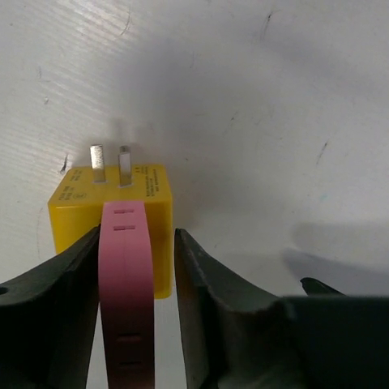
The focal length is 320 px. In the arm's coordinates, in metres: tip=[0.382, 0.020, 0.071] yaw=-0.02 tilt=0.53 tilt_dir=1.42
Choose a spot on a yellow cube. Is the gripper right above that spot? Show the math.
Yellow cube: pixel (68, 215)
Spot straight below the gripper: (139, 234)
Gap right in the image ~ -0.032 m
Gap up in the image ~ 0.009 m
Image right, in the arm's axes = (cos(yaw), sin(yaw)) = (cos(-0.02), sin(-0.02)) = (1.000, -0.020)
Image up, in the arm's axes = (-sin(yaw), cos(yaw)) = (0.020, 1.000)
Move = gap right * image right + gap up * image up = -0.032 * (1.000, -0.020) + 0.009 * (0.020, 1.000) = (-0.032, 0.010) m
Goal = tip + move = (0.382, 0.020) + (-0.032, 0.010) = (0.350, 0.030) m
Length of the move = sqrt((-0.032)**2 + 0.010**2) = 0.034 m
Lined up (within 0.02 m)? 0.034 >= 0.02, so no
